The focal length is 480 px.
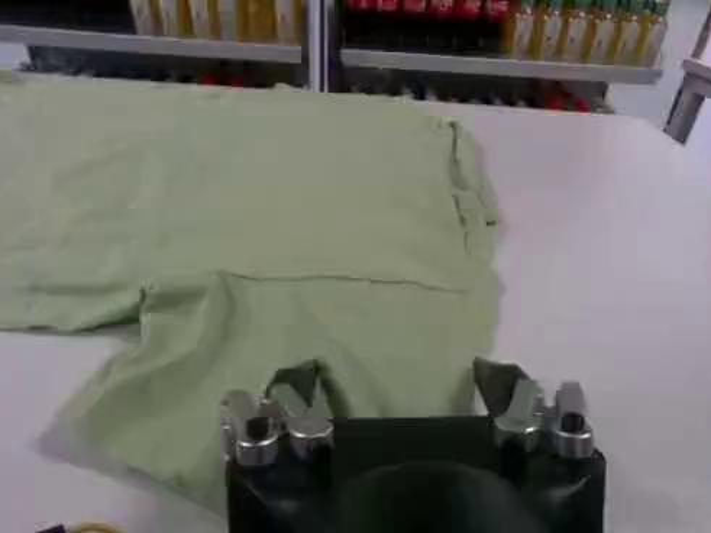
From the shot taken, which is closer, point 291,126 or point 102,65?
point 291,126

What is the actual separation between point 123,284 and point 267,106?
333 mm

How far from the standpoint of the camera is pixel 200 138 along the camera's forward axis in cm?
44.8

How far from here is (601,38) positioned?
4.095 feet

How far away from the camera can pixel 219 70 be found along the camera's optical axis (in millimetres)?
1408

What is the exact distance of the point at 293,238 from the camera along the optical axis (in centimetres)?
31.4

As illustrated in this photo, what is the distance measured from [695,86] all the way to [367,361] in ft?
4.290

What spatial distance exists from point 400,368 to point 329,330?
0.135 ft

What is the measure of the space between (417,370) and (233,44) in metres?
1.254

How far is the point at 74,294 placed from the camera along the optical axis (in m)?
0.256

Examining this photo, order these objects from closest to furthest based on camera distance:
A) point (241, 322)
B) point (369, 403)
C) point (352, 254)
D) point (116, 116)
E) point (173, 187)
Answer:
1. point (369, 403)
2. point (241, 322)
3. point (352, 254)
4. point (173, 187)
5. point (116, 116)

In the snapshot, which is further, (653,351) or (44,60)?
(44,60)

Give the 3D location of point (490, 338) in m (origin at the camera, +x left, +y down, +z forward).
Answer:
(-0.070, 0.037, 0.245)

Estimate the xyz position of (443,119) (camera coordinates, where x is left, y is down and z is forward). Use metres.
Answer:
(-0.101, -0.167, 0.544)

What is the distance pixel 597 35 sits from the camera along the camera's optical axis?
1245 mm

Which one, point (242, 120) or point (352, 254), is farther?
point (242, 120)

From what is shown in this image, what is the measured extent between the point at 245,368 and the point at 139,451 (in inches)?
2.09

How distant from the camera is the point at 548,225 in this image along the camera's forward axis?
358 mm

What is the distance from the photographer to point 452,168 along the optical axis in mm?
437

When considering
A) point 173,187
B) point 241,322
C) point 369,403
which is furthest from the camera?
point 173,187

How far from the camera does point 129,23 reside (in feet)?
4.268

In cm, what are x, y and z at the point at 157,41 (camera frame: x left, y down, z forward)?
(49.9, -56.7, 125.0)

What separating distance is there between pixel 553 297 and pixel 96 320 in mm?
247
